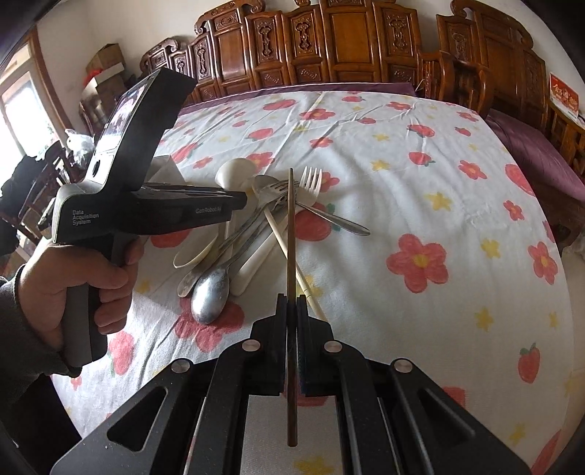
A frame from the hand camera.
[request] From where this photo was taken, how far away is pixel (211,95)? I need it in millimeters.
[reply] 1187 mm
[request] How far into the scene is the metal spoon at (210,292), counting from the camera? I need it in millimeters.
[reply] 169 mm
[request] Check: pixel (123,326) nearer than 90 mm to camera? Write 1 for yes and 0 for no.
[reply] 0
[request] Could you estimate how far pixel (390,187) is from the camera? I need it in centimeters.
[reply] 22.2 cm
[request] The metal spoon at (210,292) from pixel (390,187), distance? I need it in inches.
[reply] 8.1 in
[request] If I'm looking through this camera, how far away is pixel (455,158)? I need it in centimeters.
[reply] 23.6 cm
